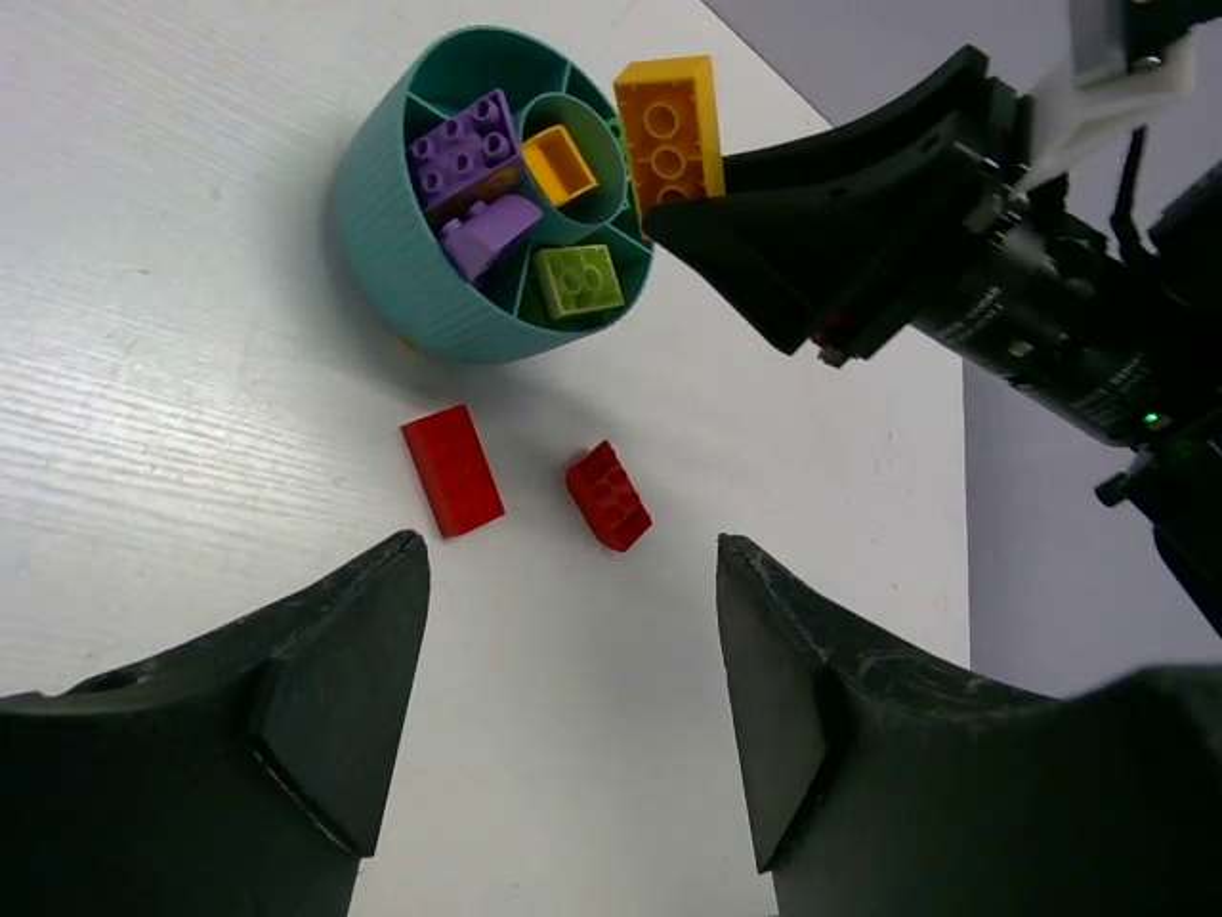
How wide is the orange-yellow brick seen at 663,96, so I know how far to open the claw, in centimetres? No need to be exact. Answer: Approximately 3 centimetres
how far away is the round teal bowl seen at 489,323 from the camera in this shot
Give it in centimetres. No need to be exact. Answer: Approximately 34 centimetres
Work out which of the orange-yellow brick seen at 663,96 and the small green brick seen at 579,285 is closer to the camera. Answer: The orange-yellow brick
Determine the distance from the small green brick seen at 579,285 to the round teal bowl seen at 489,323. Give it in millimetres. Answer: Approximately 50 millimetres
